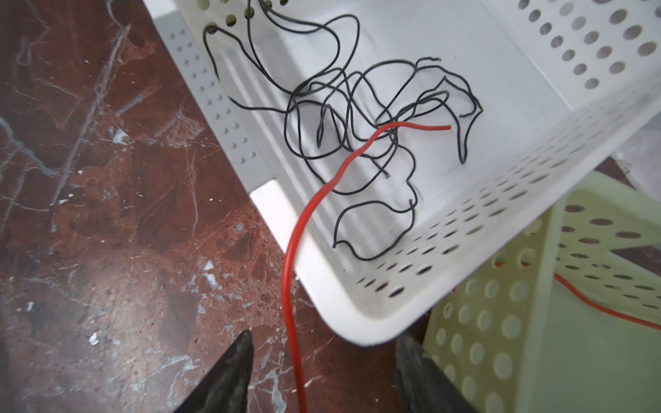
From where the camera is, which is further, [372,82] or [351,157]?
[372,82]

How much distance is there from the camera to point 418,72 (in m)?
0.200

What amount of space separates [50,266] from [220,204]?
0.106 m

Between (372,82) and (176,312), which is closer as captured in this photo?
(176,312)

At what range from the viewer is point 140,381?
0.137 metres

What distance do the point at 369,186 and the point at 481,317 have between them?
0.097 meters

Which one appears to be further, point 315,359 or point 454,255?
point 315,359

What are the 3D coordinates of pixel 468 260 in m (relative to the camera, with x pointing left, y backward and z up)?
(-0.054, -0.086, -0.018)

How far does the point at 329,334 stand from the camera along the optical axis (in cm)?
15.4

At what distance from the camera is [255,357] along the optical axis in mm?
146

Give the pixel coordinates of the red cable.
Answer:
(304,221)

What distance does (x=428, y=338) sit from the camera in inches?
5.96

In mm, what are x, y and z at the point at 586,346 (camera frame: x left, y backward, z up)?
(-190, -167, -93)

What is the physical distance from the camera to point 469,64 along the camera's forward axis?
20.8 cm

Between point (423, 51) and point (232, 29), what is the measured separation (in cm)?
16.0

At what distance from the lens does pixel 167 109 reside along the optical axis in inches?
6.87

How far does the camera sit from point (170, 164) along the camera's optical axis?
0.544ft

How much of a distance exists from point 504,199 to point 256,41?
0.201 m
